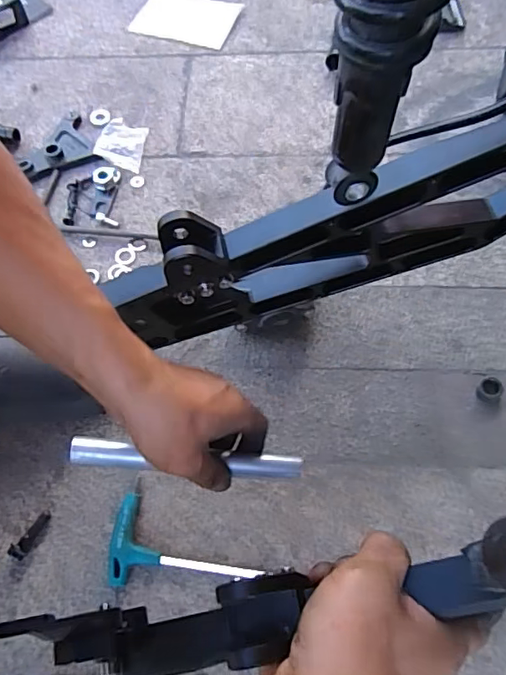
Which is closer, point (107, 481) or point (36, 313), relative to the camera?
point (36, 313)

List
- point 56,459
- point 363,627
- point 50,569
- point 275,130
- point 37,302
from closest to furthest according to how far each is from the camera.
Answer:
point 363,627, point 37,302, point 50,569, point 56,459, point 275,130

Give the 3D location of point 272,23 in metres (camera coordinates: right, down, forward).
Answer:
(0.027, -0.458, 0.809)

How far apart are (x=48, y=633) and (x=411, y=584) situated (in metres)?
0.201

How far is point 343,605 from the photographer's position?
0.230 metres

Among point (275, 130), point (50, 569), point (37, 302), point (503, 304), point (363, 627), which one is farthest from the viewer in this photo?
point (275, 130)

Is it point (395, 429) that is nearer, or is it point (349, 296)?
point (395, 429)

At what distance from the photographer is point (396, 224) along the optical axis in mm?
377

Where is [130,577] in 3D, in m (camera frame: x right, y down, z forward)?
(-0.111, 0.219, 0.468)

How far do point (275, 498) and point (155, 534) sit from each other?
0.385 ft

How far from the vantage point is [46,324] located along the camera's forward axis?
296mm

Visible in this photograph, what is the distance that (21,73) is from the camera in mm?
780

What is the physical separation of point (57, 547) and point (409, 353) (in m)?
0.399

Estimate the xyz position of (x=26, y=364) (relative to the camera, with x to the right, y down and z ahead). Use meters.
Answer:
(-0.212, 0.026, 0.493)

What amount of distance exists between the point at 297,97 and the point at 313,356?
0.385 m

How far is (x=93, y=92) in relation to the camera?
763mm

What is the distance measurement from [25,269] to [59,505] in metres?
0.303

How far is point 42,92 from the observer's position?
0.763m

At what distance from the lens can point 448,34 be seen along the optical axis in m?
0.783

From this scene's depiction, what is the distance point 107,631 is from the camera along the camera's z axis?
0.936 ft

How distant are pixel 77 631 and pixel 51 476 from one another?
0.253 metres

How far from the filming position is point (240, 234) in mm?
365

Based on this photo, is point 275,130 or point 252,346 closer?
point 252,346
